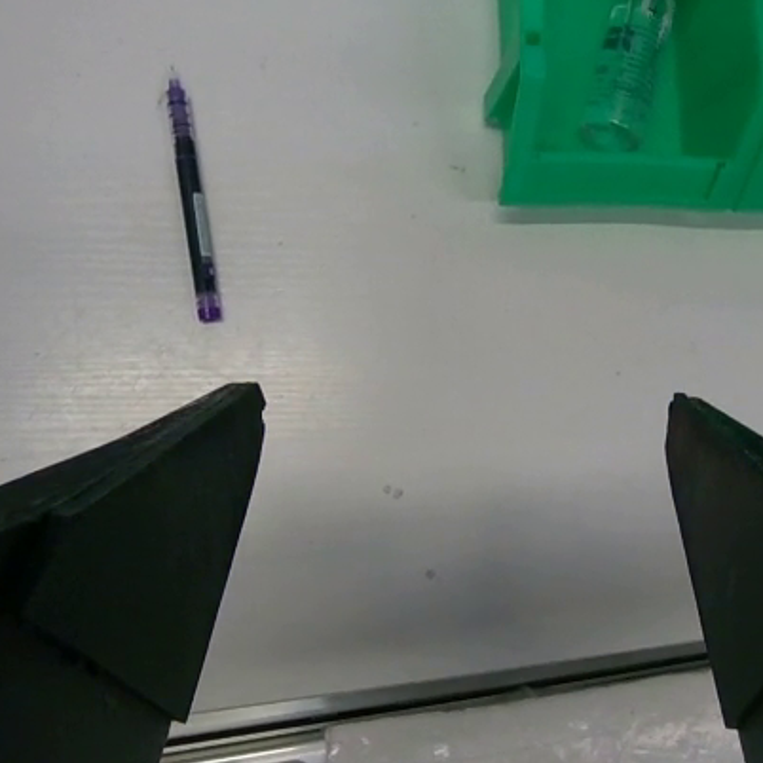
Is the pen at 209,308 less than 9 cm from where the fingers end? no
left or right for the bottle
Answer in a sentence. Relative to my fingers, the bottle is on my right.
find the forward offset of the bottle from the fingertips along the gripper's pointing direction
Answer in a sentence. The gripper's remaining advance to be level with the bottle is 28.5 cm.
